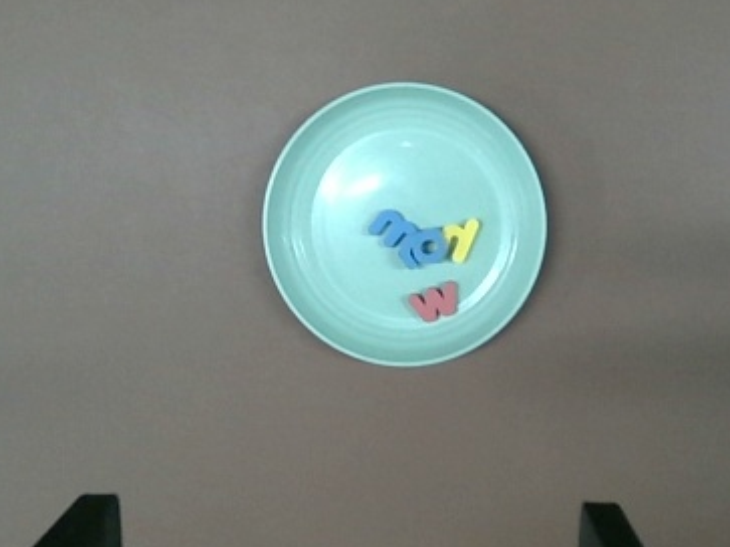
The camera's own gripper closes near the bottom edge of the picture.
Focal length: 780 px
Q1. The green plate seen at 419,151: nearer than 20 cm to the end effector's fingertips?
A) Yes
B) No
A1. B

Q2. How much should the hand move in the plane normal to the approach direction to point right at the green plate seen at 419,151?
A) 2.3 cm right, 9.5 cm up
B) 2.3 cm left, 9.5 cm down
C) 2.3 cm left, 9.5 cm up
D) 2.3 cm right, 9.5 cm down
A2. A

